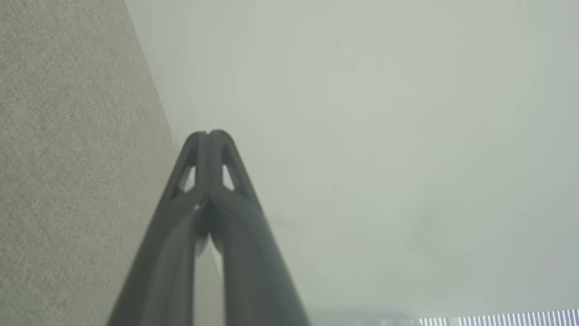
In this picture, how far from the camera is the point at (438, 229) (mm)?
The point at (438, 229) sits about 962mm away.
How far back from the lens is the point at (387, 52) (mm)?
It's 659mm away.
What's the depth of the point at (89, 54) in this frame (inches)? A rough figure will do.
It's roughly 10in from the lens.
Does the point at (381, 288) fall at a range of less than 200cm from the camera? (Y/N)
Y
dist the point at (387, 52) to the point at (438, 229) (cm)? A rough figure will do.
I'd say 49cm.
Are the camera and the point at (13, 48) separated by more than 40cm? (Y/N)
N
